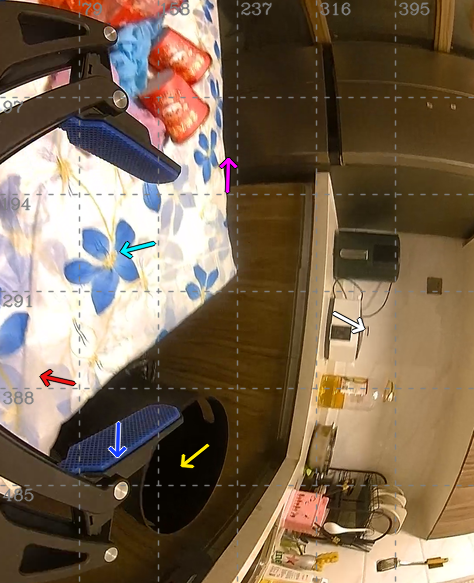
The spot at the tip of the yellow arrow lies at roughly 399 mm from the camera.
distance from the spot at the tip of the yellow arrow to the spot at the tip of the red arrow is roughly 320 mm
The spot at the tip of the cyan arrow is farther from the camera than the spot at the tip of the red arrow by 88 mm.
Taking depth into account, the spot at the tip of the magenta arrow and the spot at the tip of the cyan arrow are 718 mm apart.
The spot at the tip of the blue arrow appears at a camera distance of 66 mm.
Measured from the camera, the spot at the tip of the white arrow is 1022 mm away.
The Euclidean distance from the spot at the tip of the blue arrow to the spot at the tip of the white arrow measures 1109 mm.
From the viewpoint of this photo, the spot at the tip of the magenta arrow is 859 mm away.
